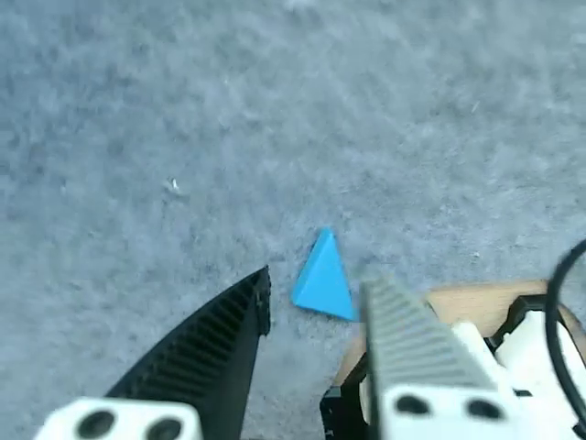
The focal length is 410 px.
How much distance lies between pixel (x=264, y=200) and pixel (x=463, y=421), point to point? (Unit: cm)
They're about 10.9 centimetres apart.
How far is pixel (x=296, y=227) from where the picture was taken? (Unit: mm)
It's roughly 168 millimetres from the lens.
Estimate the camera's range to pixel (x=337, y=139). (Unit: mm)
It's about 153 millimetres away.
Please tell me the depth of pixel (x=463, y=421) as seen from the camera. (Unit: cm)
I'd estimate 7.0 centimetres.
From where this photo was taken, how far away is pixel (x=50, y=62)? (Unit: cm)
Its depth is about 14.3 centimetres.
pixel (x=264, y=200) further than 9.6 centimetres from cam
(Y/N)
Y.
